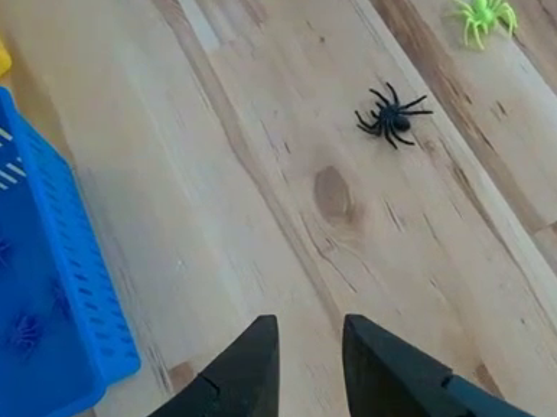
Left or right of the claw is the loose black spider at (391, 113)? Answer in JSON.
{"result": "right"}
offset fingertips→the yellow-green spider at (481, 16), gripper frame, all three axes
I need it in meters. Answer in JSON. Positive means left and down and forward.
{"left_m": -0.090, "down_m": -0.084, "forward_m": 0.154}
Compute the distance along the gripper's forward axis from the finger tips to the loose black spider at (391, 113). I need it in meters. Answer in JSON.
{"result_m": 0.140}
